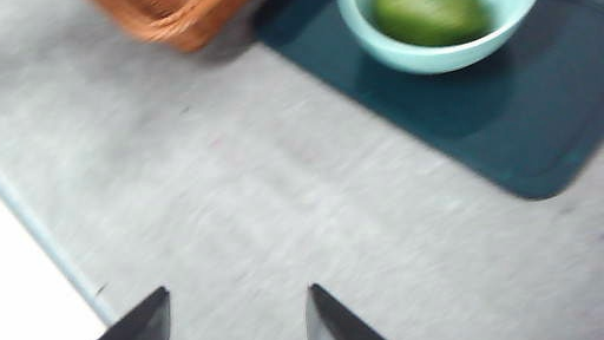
- displacement to the dark green avocado, fingertip origin, gripper axes
Measure in m. Just the number. Count right and down and forward as positive.
= +0.126, -0.049, +0.265
